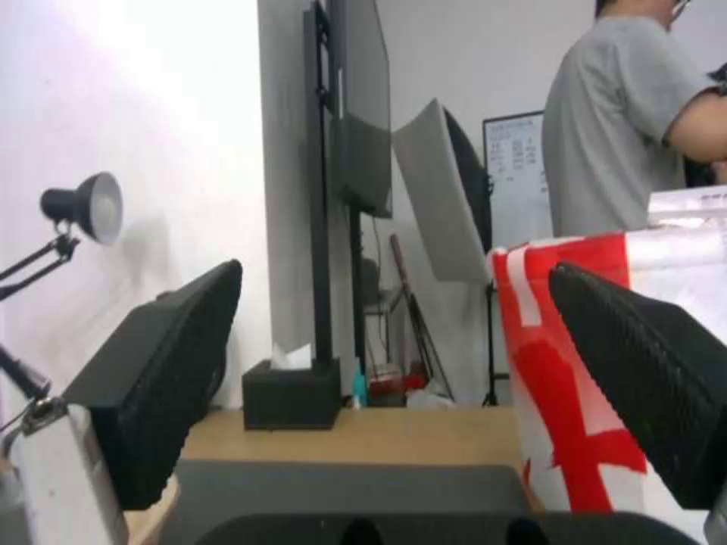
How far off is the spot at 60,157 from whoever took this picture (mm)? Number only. 1010
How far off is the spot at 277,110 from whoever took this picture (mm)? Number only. 990
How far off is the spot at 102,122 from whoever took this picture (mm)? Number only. 985
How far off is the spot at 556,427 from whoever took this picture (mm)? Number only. 358
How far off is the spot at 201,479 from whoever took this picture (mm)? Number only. 628
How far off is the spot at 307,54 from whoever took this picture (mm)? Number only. 1009
